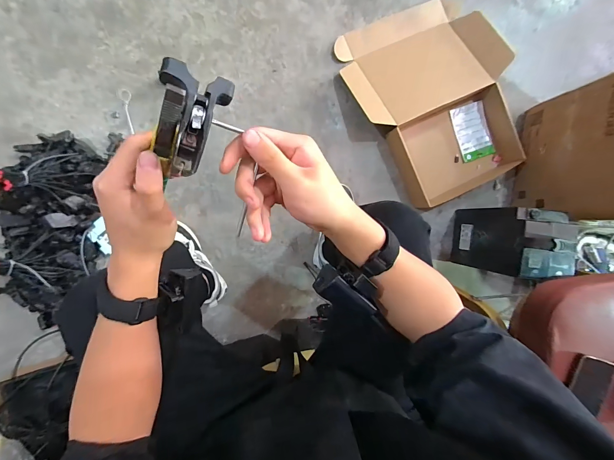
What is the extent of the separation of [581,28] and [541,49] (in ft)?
0.392

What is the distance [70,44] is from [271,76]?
1.855 feet

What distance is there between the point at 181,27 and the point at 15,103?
49.6 cm

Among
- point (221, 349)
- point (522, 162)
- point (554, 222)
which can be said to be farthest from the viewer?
point (522, 162)

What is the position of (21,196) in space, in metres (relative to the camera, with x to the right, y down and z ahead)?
(-0.734, -0.085, 0.748)

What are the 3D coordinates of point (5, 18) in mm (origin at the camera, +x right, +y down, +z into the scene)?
(-813, -571, 785)

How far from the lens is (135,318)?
289 mm

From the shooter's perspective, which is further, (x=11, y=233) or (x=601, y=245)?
(x=601, y=245)

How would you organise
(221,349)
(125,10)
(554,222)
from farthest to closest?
(125,10), (554,222), (221,349)

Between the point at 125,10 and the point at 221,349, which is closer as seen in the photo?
the point at 221,349

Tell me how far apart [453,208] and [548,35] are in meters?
0.710

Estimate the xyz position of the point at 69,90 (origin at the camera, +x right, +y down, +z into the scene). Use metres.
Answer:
(-0.698, -0.409, 0.855)

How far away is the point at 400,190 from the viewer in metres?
0.963

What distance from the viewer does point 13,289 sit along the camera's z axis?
0.787m

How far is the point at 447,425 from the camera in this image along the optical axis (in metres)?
0.276

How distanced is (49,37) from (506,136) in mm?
1405

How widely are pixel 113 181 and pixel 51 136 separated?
769 millimetres

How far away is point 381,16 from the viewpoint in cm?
91.5

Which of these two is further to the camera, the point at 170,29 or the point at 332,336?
the point at 170,29

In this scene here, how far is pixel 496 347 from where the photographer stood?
0.299 metres

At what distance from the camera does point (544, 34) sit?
3.403 ft

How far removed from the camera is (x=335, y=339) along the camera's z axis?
0.488m

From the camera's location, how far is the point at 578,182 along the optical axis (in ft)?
2.527
